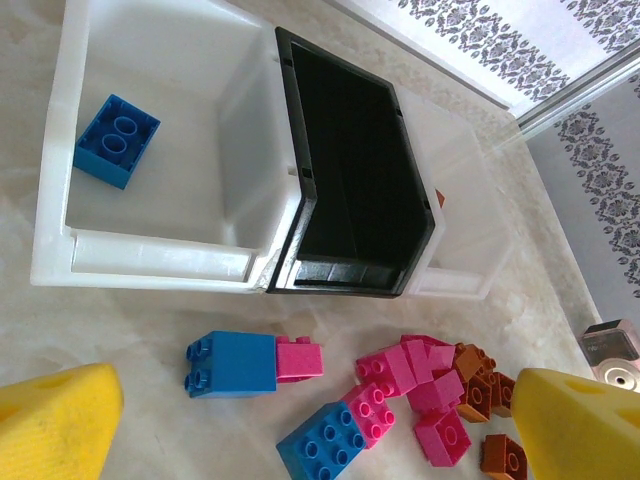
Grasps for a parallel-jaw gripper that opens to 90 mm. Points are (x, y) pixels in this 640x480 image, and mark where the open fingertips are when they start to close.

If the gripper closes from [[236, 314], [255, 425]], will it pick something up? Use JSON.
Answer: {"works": true}

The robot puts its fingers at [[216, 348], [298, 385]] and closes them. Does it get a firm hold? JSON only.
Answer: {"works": false, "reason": "finger_hits_object"}

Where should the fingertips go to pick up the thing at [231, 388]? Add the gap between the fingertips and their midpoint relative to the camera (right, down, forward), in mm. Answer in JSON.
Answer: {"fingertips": [[247, 324], [250, 417]], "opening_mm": 54, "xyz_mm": [-39, 76, 238]}

